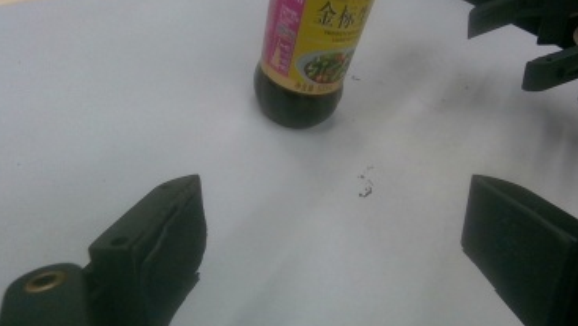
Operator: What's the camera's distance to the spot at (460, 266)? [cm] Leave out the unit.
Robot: 20.6
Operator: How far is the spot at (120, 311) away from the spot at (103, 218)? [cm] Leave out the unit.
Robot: 13.8
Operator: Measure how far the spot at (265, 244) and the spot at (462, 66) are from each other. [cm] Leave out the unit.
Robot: 31.4
